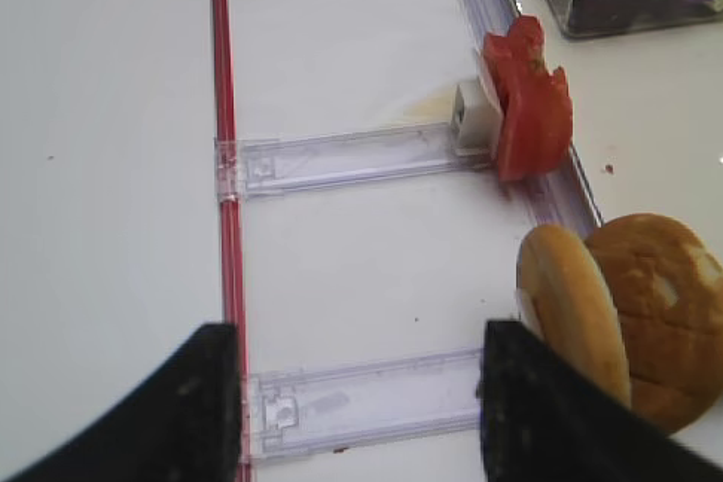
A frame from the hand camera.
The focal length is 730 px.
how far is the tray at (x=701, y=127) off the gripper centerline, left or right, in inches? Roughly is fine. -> 8 right
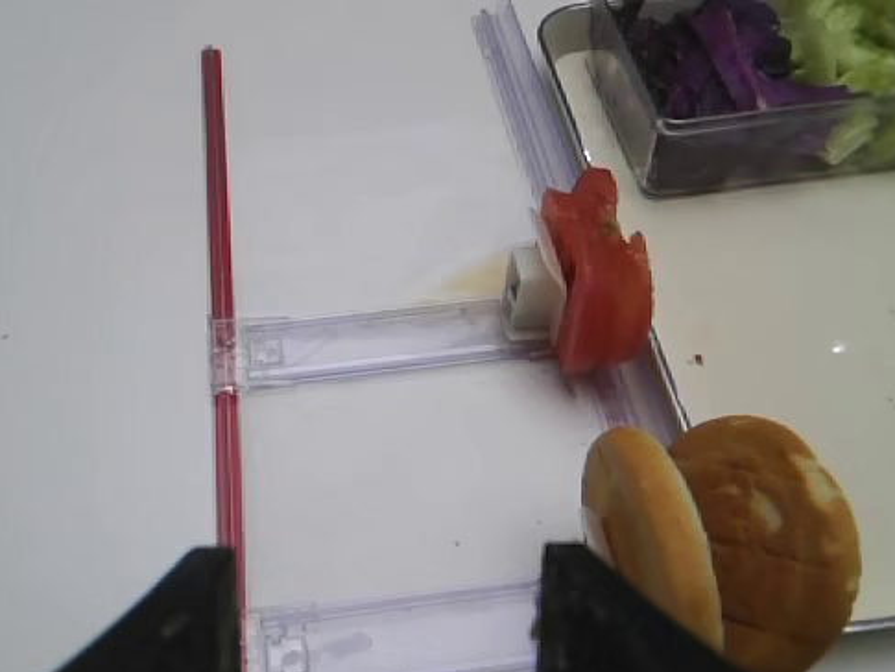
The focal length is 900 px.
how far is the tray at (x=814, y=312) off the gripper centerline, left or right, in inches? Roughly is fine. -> 8 right
